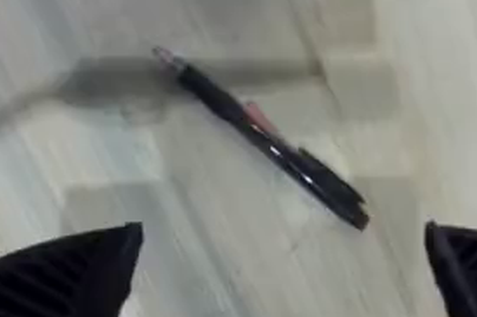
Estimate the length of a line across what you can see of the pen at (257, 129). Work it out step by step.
Real size: about 14.3 cm
Edges: (160, 48), (368, 221)
Apparent size = sqrt((368 - 160)^2 + (221 - 48)^2) = 271 px
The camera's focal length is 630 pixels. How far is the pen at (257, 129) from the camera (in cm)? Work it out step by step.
Distance from the camera = focal length * real size / apparent size = 630 * 14.3 / 271 = 33.2 cm
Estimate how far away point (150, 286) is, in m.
0.341
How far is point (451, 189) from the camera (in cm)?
36.0
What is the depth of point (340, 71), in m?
0.332
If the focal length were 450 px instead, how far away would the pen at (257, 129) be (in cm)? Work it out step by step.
Distance from the camera = focal length * real size / apparent size = 450 * 14.3 / 271 = 23.7 cm
